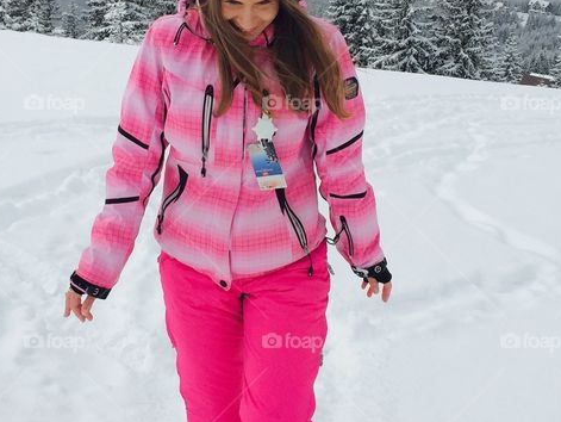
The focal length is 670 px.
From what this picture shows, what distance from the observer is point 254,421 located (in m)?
2.21

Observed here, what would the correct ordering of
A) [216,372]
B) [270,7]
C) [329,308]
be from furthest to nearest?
[329,308] → [216,372] → [270,7]

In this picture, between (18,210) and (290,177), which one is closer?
(290,177)

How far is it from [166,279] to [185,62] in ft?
2.45

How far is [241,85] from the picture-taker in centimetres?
196

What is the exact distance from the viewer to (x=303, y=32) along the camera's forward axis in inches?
76.5

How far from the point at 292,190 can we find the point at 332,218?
0.23 meters

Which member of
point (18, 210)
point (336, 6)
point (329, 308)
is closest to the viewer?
point (329, 308)

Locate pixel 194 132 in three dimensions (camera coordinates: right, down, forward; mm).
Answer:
(-261, -237, 2017)

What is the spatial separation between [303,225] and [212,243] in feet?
0.96

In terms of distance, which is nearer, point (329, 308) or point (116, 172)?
point (116, 172)

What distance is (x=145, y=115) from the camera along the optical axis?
2.07 metres

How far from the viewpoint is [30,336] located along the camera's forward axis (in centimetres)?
346

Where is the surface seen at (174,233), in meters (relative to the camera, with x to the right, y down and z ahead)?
(-0.35, 0.07, 2.19)

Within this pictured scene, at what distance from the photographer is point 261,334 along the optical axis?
7.12ft

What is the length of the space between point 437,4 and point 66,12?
26128mm

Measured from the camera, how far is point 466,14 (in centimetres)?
3026

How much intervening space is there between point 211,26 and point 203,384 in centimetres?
118

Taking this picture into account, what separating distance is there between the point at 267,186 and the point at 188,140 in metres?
0.28

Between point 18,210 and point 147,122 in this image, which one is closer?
point 147,122

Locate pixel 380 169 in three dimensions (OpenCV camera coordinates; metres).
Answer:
(0.96, -0.40, 6.47)

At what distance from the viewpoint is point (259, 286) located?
2163 millimetres

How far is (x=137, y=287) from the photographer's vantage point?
4.02m
